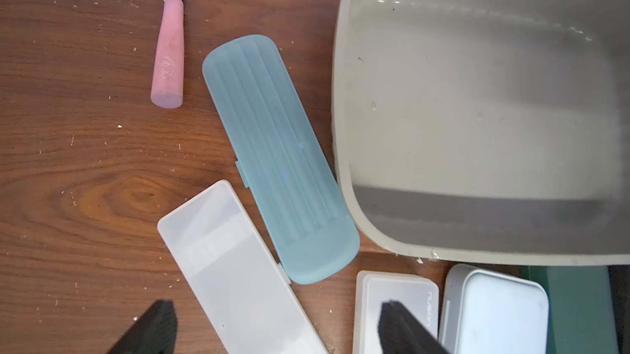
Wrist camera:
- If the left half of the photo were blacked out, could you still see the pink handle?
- No.
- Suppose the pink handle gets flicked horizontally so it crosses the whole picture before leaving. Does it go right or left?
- Right.
